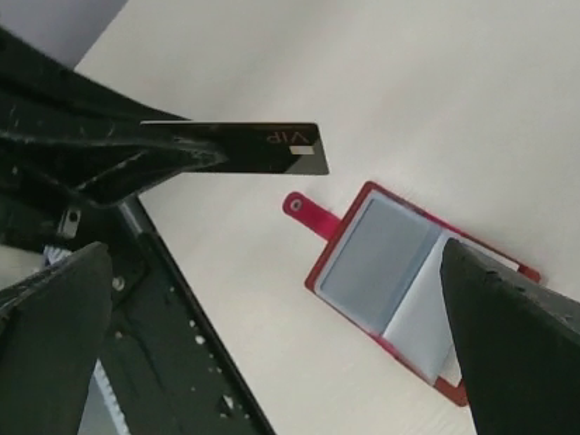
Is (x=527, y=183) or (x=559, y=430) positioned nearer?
(x=559, y=430)

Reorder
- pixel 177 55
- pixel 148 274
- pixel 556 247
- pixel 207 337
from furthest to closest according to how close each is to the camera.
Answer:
pixel 177 55 → pixel 148 274 → pixel 207 337 → pixel 556 247

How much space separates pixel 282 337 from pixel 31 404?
376 mm

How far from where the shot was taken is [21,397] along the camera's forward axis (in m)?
0.10

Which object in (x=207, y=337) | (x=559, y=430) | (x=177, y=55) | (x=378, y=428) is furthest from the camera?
(x=177, y=55)

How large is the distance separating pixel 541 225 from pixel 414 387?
0.479ft

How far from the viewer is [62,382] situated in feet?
0.38

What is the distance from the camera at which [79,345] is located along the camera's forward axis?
0.411 ft

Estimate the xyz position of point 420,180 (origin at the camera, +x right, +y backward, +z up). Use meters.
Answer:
(0.104, -0.437, 0.030)

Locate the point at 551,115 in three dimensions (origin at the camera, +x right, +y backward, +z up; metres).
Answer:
(0.191, -0.395, 0.074)

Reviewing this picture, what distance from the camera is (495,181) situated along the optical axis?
406 millimetres

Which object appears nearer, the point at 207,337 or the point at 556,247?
the point at 556,247

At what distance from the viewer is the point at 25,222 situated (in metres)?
0.27

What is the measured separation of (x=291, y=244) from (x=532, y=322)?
394mm

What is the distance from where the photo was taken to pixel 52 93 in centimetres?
24.6

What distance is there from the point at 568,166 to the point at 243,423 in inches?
12.75

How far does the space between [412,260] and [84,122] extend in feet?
0.85

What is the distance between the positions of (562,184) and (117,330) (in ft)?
1.42

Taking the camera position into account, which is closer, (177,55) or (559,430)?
(559,430)

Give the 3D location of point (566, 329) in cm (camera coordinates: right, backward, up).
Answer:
(4.5, -9.0, -1.8)

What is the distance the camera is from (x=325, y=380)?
44.0cm

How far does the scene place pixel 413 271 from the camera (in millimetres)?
411

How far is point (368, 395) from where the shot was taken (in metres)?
0.42
